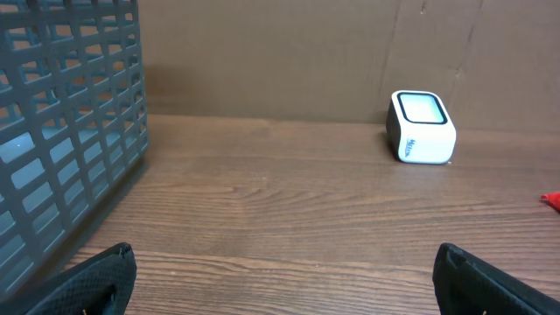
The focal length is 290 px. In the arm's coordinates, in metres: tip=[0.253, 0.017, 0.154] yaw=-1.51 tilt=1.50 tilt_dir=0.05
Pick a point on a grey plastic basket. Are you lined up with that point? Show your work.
Grey plastic basket: at (74, 131)
Going straight down, the gripper lands: below the image
Gap right in the image ≈ -0.184 m
Gap up in the image ≈ 0.167 m
Image right, in the arm's axes = (cos(yaw), sin(yaw)) = (cos(-1.51), sin(-1.51)) = (0.061, -0.998)
Image up, in the arm's axes = (-sin(yaw), cos(yaw)) = (0.998, 0.061)
Move = gap right × image right + gap up × image up = -0.184 × (0.061, -0.998) + 0.167 × (0.998, 0.061) = (0.155, 0.194) m
Target = tip + move = (0.253, 0.017) + (0.155, 0.194) = (0.408, 0.211) m
Length of the move = √(0.155² + 0.194²) = 0.248 m
Lined up (within 0.02 m)? 0.248 ≥ 0.02, so no
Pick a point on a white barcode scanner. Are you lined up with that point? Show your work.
White barcode scanner: at (421, 128)
Going straight down, the gripper lands: below the image
Gap right in the image ≈ 0.229 m
Gap up in the image ≈ 0.351 m
Image right, in the arm's axes = (cos(yaw), sin(yaw)) = (cos(-1.51), sin(-1.51)) = (0.061, -0.998)
Image up, in the arm's axes = (-sin(yaw), cos(yaw)) = (0.998, 0.061)
Move = gap right × image right + gap up × image up = 0.229 × (0.061, -0.998) + 0.351 × (0.998, 0.061) = (0.364, -0.207) m
Target = tip + move = (0.253, 0.017) + (0.364, -0.207) = (0.617, -0.190) m
Length of the move = √(0.364² + (-0.207)²) = 0.419 m
Lined up (within 0.02 m)? 0.419 ≥ 0.02, so no
